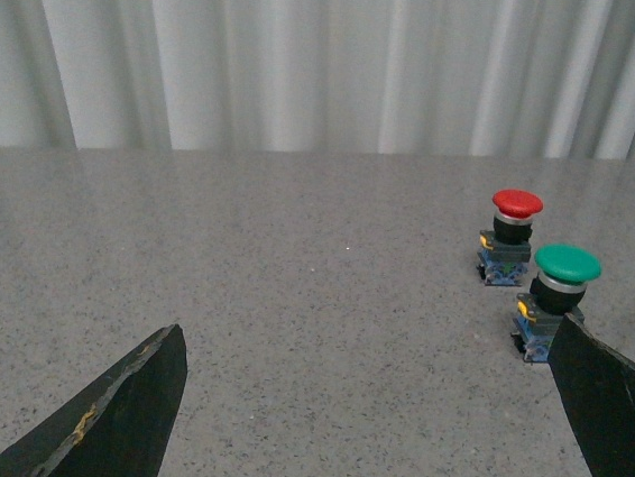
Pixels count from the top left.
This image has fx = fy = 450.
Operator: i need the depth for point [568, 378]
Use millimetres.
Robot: Roughly 93 millimetres.
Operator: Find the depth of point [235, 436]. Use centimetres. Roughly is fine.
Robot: Roughly 25 centimetres from the viewpoint.
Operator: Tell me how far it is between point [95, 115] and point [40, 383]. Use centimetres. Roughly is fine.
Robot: My estimate is 50 centimetres.
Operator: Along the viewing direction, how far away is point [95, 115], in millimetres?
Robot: About 664 millimetres from the camera.
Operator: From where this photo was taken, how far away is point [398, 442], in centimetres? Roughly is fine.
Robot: It's 25 centimetres away.
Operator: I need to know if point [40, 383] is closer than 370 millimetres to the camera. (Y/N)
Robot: Y.
